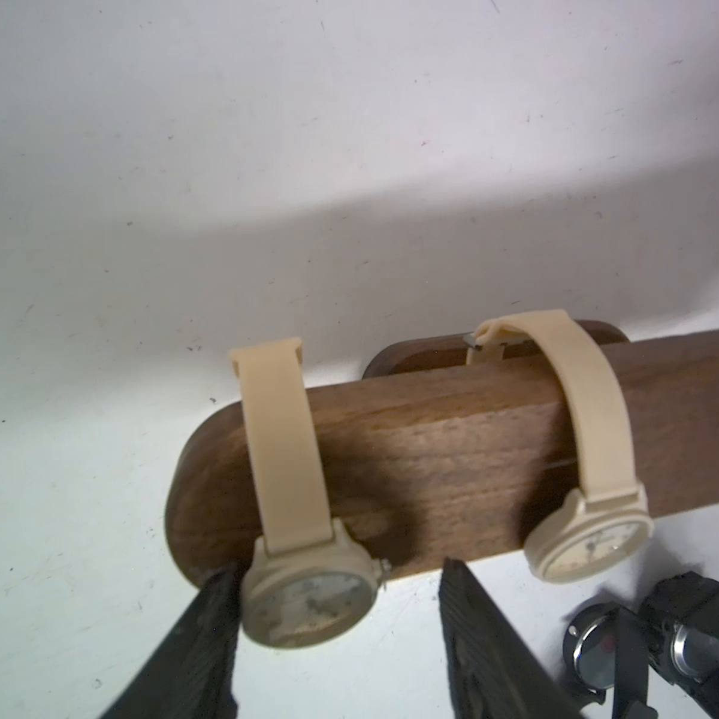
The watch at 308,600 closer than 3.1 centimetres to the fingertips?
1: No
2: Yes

2

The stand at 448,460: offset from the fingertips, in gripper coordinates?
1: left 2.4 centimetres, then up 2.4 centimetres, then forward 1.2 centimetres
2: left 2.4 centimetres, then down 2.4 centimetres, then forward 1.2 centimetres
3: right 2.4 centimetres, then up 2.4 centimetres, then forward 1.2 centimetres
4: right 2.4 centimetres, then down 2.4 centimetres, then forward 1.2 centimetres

3

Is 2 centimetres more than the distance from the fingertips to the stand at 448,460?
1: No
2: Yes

1

